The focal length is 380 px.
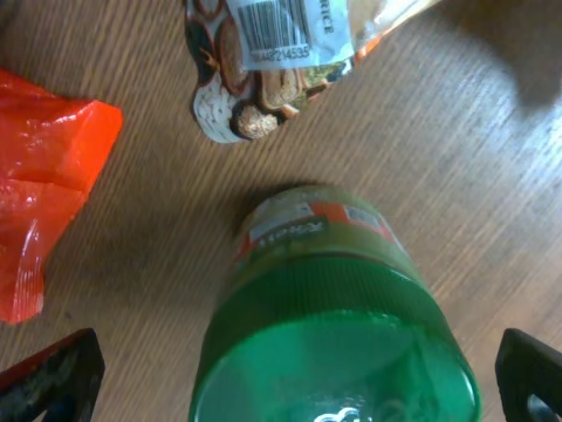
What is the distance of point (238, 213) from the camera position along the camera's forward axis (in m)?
0.155

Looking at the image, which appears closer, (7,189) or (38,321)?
(7,189)

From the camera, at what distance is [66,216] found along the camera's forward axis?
14.6cm

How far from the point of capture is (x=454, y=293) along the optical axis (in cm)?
16.8

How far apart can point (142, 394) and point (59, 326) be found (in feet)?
0.169

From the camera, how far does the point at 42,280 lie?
0.163 metres

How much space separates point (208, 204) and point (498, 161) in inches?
4.58

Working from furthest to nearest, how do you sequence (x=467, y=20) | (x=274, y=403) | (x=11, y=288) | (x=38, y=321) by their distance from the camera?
(x=38, y=321) > (x=11, y=288) > (x=467, y=20) > (x=274, y=403)

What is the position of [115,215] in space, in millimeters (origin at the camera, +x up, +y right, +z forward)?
(-2, -66, 156)

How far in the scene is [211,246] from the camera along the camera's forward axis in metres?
0.160

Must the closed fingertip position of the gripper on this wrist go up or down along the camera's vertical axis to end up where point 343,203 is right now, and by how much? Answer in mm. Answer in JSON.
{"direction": "up", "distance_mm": 37}

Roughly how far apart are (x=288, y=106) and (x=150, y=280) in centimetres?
9.7

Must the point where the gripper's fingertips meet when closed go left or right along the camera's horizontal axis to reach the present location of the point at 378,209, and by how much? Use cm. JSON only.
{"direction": "right", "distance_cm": 3.5}

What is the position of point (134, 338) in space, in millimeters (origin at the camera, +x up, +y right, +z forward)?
(-58, -67, 178)

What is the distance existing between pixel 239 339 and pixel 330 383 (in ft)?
0.069

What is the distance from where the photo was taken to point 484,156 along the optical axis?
0.475 ft

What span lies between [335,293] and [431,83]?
9.6 centimetres

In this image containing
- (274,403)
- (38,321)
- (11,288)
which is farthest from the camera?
(38,321)

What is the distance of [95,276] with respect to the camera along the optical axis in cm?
16.6

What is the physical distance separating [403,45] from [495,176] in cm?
6.4

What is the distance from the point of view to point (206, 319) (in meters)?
0.174

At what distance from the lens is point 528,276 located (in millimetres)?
164

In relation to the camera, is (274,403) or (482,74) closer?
(274,403)

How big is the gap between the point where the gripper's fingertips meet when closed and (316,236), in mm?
29

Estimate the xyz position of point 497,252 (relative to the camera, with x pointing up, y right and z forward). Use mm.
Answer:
(-18, 95, 160)

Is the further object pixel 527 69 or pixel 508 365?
pixel 527 69

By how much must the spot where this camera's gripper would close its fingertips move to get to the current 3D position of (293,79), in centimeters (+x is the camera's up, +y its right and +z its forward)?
(7.0, -0.2, 0.8)
